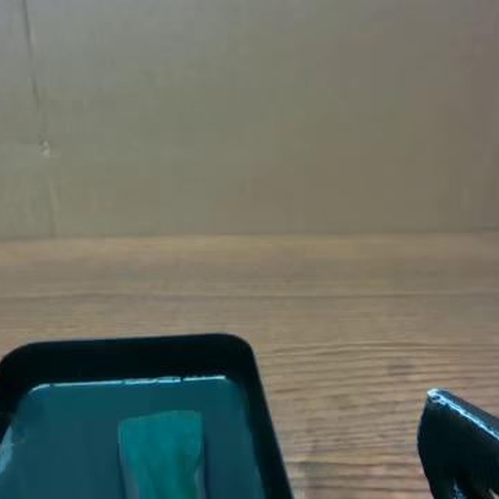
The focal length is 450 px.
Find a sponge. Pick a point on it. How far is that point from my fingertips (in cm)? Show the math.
Where the fingertips would meet: at (200, 413), depth ≈ 9.5 cm
Sponge: at (164, 451), depth ≈ 27.0 cm
Forward = object depth − fingertip depth = 27.0 − 9.5 = 17.5 cm
Right of the fingertips ≈ -2.2 cm
Down from the fingertips ≈ 8.8 cm
Total distance = √(forward² + right² + down²) = √(17.5² + (-2.2)² + 8.8²) = 19.7 cm
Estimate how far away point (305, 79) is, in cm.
56.4
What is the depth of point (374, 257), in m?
0.579
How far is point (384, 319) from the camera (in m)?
0.451
